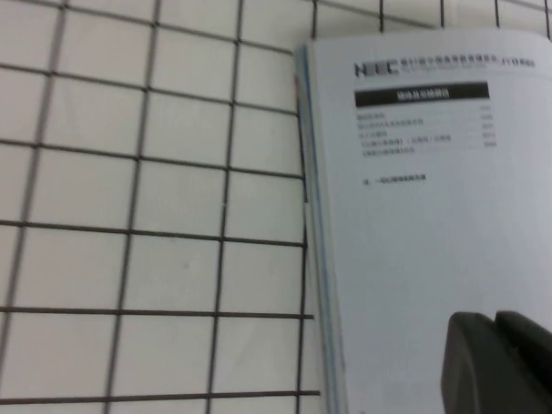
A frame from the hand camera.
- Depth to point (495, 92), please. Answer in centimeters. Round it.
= 38
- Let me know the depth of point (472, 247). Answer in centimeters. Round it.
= 35
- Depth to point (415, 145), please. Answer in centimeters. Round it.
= 36
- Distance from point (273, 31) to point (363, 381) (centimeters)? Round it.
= 23
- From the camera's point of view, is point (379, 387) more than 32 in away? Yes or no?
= no
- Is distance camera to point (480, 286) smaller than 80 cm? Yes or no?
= yes
